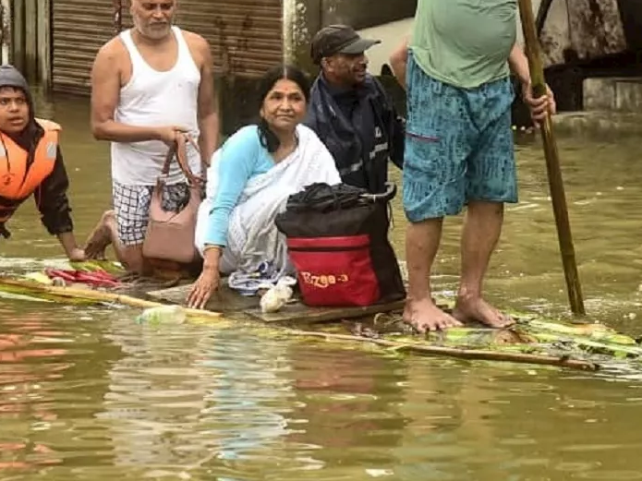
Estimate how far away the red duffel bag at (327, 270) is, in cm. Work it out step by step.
Opposite edges: (294, 270), (375, 270)
Actual span ~ 30.0 cm
Apparent span = 375 - 294 = 81 px
Focal length ~ 2170 px
Depth = focal length * actual span / apparent span = 2170 * 30.0 / 81 = 803.7 cm
